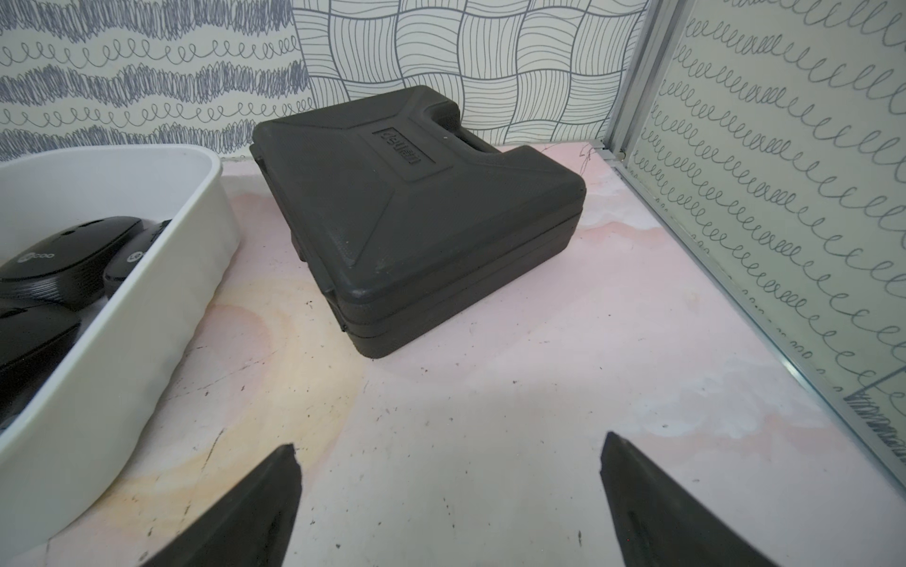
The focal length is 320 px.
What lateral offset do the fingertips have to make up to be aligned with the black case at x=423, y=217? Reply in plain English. Roughly 17mm left.
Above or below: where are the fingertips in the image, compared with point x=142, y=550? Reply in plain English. In the image, the fingertips are above point x=142, y=550.
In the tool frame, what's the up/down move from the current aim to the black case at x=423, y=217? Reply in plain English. Estimate: 33mm up.
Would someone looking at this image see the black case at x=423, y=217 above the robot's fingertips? Yes.
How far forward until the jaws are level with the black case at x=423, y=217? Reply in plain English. 122mm or so.
